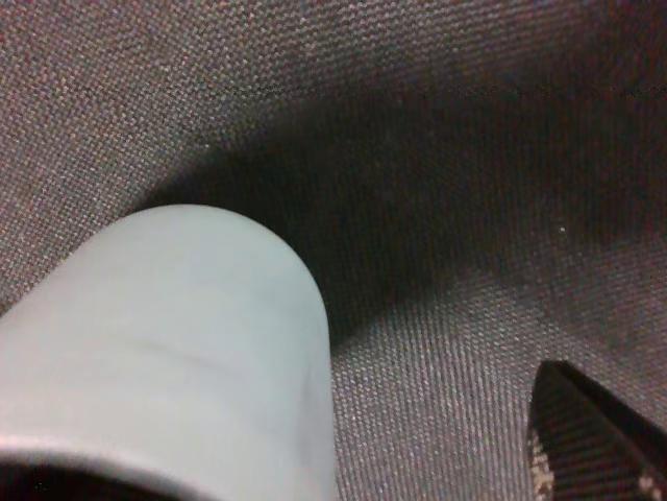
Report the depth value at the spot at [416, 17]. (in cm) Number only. 14.5
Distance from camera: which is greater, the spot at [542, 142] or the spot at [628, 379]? spot at [628, 379]
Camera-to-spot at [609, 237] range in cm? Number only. 16.6
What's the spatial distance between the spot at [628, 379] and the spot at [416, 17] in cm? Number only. 11.8
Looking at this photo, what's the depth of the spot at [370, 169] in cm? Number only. 15.8
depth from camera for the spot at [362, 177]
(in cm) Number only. 15.9
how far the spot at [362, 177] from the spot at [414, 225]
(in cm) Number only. 1.9
